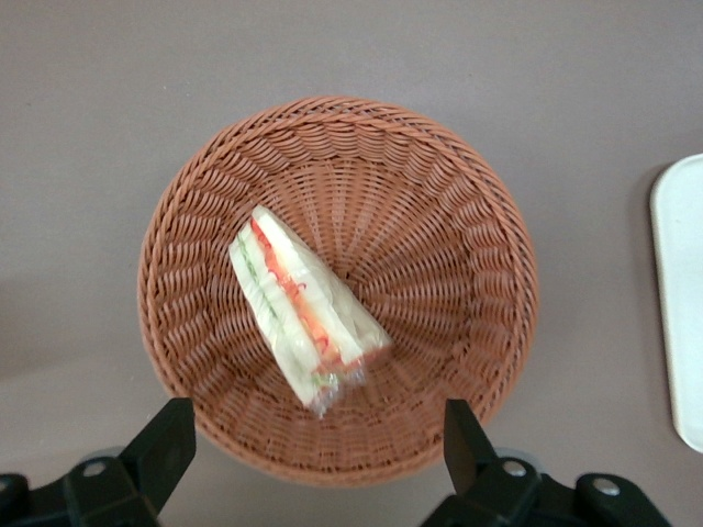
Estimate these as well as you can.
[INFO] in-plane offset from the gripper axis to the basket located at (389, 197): right 4.1 cm, up 7.9 cm
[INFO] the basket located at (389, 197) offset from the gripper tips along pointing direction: 18.9 cm
